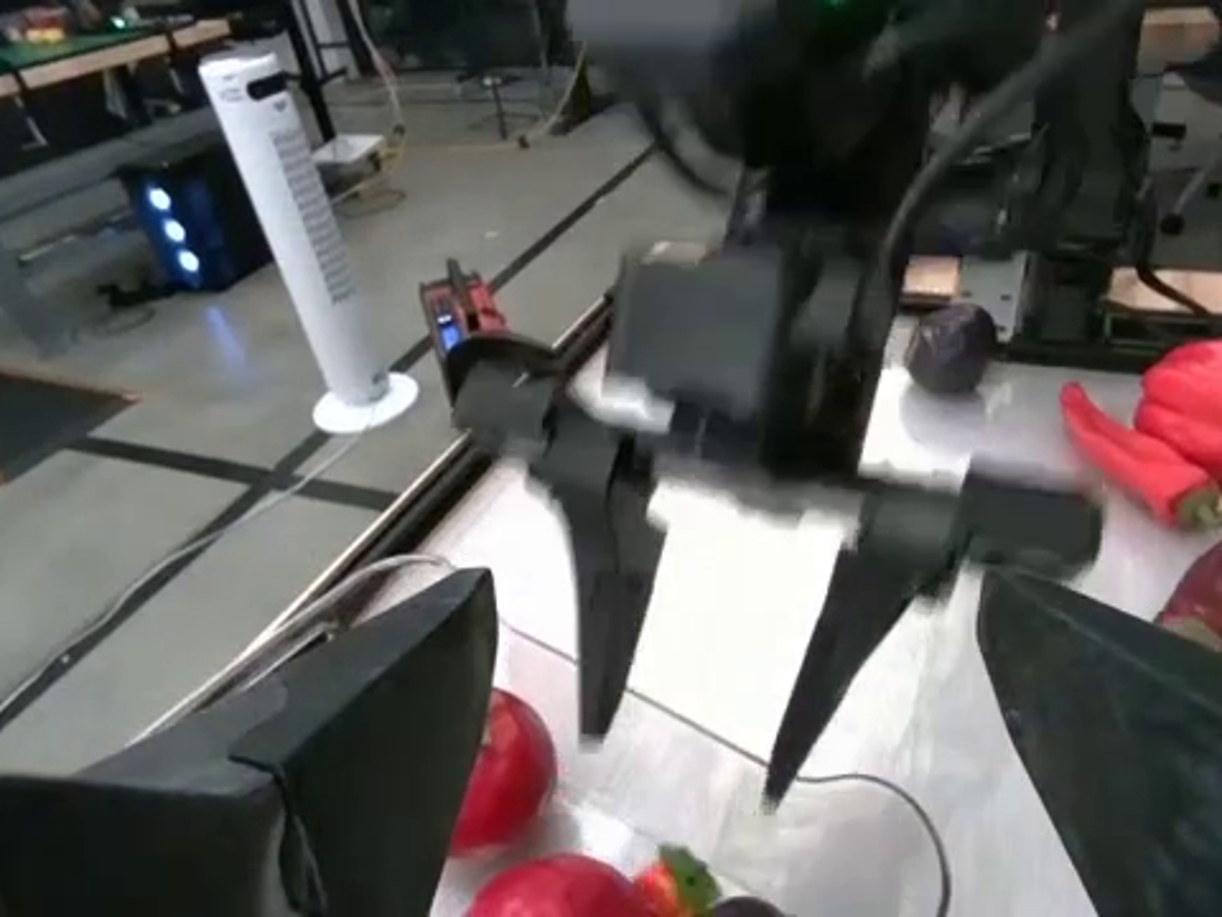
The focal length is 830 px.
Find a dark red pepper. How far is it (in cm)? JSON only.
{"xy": [1144, 467], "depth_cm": 47.7}
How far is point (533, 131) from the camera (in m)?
4.615
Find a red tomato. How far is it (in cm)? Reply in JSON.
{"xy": [515, 767], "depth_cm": 32.8}
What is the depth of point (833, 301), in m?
0.183
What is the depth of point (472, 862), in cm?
35.6
